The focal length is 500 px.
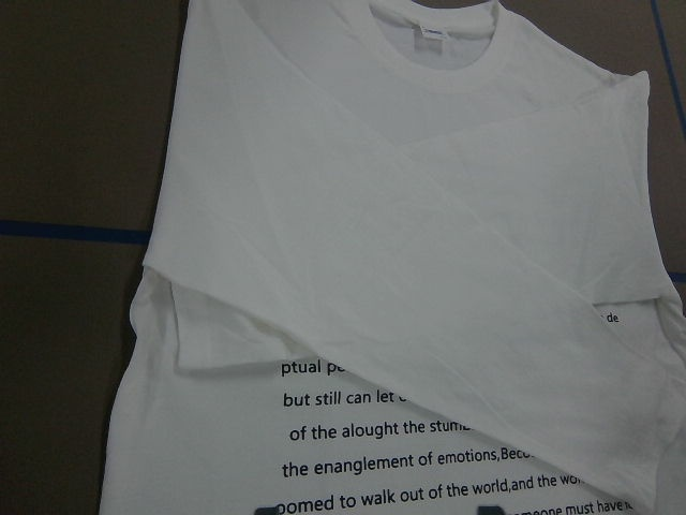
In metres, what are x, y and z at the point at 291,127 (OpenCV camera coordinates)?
(-0.043, -0.110, 0.412)

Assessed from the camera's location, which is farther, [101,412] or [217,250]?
[217,250]

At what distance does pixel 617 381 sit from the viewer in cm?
44.2

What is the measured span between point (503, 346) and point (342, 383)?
0.474ft

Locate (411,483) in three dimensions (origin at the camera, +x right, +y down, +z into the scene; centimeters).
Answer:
(4.9, 16.0, 35.8)

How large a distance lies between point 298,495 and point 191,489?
6.9 centimetres

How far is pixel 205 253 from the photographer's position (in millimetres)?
355

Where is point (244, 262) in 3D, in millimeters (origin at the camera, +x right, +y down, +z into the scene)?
(-72, 1, 364)

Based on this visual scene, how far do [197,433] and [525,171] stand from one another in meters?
0.371

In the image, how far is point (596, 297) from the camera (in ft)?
1.516

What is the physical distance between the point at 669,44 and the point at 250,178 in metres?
0.583

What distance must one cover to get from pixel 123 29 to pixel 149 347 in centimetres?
24.9

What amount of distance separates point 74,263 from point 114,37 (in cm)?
18.3

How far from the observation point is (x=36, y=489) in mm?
286

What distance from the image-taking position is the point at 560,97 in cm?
53.0

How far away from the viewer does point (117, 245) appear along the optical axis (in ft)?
1.116

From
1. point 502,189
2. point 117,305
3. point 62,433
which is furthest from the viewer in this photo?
point 502,189

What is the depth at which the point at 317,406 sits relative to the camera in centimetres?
35.3

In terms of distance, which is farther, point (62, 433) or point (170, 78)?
point (170, 78)

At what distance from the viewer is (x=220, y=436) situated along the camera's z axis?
326 mm

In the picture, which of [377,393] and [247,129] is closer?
[377,393]

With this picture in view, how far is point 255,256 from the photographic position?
36.8 centimetres

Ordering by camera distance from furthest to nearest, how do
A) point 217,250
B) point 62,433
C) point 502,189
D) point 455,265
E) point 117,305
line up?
point 502,189, point 455,265, point 217,250, point 117,305, point 62,433
